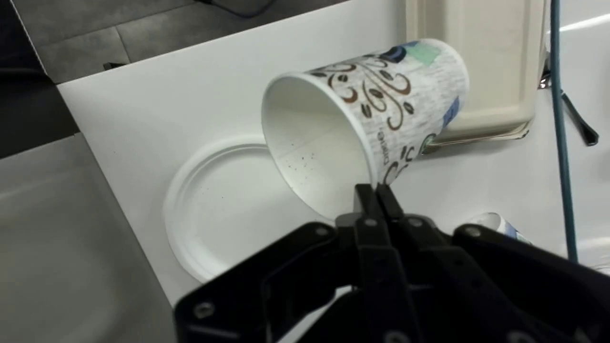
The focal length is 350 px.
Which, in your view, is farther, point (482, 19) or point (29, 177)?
point (482, 19)

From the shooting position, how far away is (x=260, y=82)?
41.8 cm

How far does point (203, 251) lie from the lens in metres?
0.459

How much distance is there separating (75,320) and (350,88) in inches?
12.44

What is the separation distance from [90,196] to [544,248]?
621mm

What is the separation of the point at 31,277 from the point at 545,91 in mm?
587

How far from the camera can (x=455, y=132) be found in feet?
1.266

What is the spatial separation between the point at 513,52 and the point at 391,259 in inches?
14.24

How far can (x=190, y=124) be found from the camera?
1.382ft

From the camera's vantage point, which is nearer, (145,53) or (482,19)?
(482,19)

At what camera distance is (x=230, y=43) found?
0.404m

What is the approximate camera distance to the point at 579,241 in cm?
53.5

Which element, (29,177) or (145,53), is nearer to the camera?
(29,177)

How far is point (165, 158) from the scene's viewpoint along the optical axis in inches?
16.84

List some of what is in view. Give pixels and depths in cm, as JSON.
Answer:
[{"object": "white plate", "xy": [228, 205], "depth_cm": 45.1}, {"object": "coffee cup", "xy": [391, 90], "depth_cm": 17.1}]

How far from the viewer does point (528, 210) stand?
19.94 inches

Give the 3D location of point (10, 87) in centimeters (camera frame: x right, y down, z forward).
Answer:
(-28.1, -8.1, 33.2)

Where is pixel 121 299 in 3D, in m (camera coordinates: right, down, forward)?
(-0.203, 0.139, 0.382)
